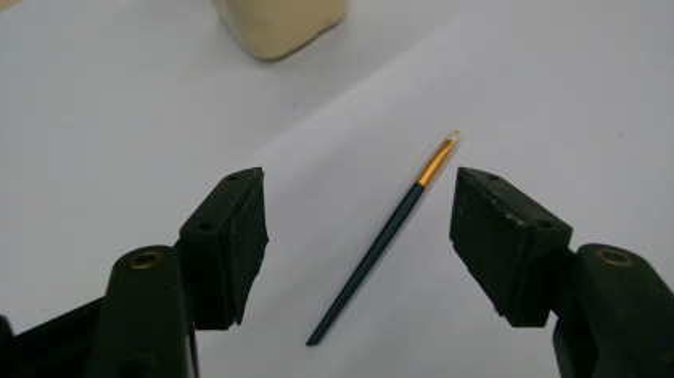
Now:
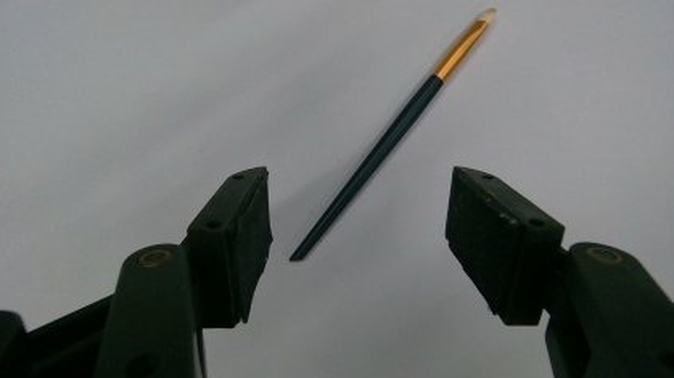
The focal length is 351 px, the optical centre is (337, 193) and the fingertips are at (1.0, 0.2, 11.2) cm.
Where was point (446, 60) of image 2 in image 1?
[425, 170]
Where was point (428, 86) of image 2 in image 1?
[412, 191]
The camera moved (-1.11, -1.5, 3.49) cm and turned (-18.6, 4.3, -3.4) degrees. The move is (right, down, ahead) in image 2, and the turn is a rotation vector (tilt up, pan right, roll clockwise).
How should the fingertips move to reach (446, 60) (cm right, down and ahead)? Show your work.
In image 1: (425, 170)
Lens distortion: small
Corrected for the turn = (425, 170) rotated by (18.6, -4.3, 3.4) degrees = (408, 55)
Disparity in x = 408 - 446 = -38 px
Pixels from centre = 408 - 337 = 71 px
Depth = (focal length * move right - pixels from centre * move ahead) / disparity = (351 * (-1.11) - 71 * 3.49) / (-38) = (-389.61 - 247.79) / (-38) = -637.4 / (-38) = 16.8 cm
Right of the camera = (x - centre x) * depth / focal length = (446 - 337) * 16.8 / 351 = 5.2 cm
Down from the camera = (y - centre y) * depth / focal length = (60 - 193) * 16.8 / 351 = -6.4 cm
Offset = (right, down, depth) - fingertips = (5.2, -6.4, 16.8) - (1.0, 0.2, 11.2) = (4.2, -6.6, 5.6) cm
If I closed now, would that point be between the fingertips? no
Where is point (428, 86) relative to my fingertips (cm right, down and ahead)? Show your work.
In image 1: (412, 191)
Lens distortion: small
Corrected for the turn = (412, 191) rotated by (18.6, -4.3, 3.4) degrees = (391, 78)
Disparity in x = 391 - 428 = -37 px
Pixels from centre = 391 - 337 = 54 px
Depth = (focal length * move right - pixels from centre * move ahead) / disparity = (351 * (-1.11) - 54 * 3.49) / (-37) = (-389.61 - 188.46) / (-37) = -578.07 / (-37) = 15.6 cm
Right of the camera = (x - centre x) * depth / focal length = (428 - 337) * 15.6 / 351 = 4.0 cm
Down from the camera = (y - centre y) * depth / focal length = (86 - 193) * 15.6 / 351 = -4.8 cm
Offset = (right, down, depth) - fingertips = (4.0, -4.8, 15.6) - (1.0, 0.2, 11.2) = (3.0, -5.0, 4.4) cm
If I closed now, would that point be between the fingertips? no
